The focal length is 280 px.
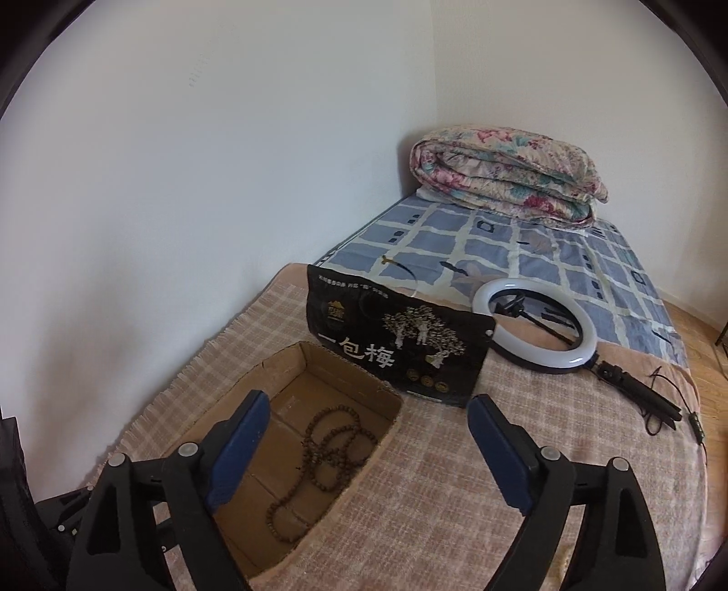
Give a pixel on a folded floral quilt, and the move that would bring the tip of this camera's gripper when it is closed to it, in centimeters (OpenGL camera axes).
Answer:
(505, 177), offset (48.8, 52.3, -68.0)

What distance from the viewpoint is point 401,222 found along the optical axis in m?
0.853

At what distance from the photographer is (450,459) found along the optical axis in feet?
0.935

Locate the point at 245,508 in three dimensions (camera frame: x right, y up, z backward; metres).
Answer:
(-0.135, -0.214, -0.237)

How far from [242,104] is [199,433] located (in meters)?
0.506

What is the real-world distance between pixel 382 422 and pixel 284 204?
45.8cm

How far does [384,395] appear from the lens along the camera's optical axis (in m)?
0.303

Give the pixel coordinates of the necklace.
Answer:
(328, 455)

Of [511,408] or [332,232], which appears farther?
[332,232]

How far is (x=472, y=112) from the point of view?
103.9cm

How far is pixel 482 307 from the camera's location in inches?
17.91

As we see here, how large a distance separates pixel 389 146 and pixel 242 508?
1021mm

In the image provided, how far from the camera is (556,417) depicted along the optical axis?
30.3cm

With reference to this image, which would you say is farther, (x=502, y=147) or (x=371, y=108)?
(x=502, y=147)

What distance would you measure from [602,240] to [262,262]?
119.6 centimetres

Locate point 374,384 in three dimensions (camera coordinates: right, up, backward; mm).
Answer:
(9, -77, -307)

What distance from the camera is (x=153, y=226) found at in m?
0.300

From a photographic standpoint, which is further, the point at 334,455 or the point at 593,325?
the point at 593,325

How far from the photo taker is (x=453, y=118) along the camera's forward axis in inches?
43.26

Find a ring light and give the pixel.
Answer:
(533, 323)
